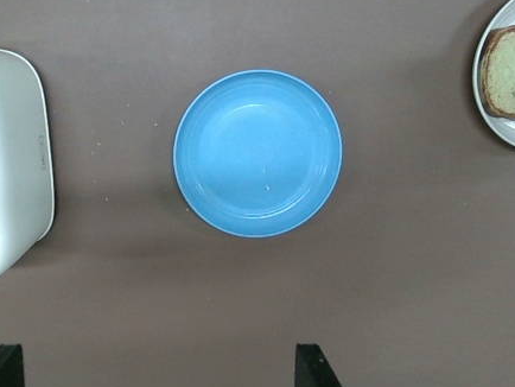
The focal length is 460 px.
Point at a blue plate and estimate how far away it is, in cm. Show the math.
Pixel: (259, 139)
Opposite edges: (173, 153), (341, 153)
Size in pixels = 341 - 173 = 168 px
Actual size: about 19.8 cm
Depth = focal length * actual size / size in pixels = 460 * 19.8 / 168 = 54.2 cm
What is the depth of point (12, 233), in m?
0.430
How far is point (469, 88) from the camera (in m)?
0.552
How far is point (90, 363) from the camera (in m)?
0.616
